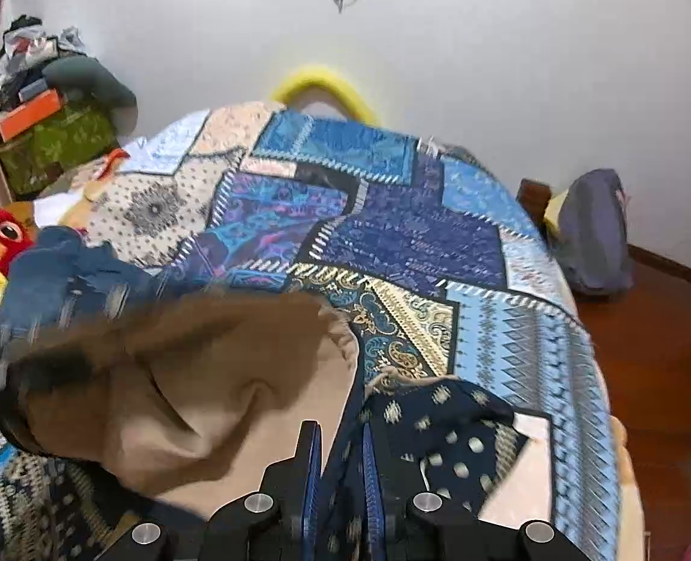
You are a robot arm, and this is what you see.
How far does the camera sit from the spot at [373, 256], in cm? 37.1 cm
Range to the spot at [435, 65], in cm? 107.1 cm
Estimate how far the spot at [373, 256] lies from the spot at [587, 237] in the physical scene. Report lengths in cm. 106.9 cm
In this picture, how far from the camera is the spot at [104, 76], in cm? 112.2 cm
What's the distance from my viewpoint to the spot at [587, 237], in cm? 106.8 cm
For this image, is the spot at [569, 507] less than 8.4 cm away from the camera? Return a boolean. false
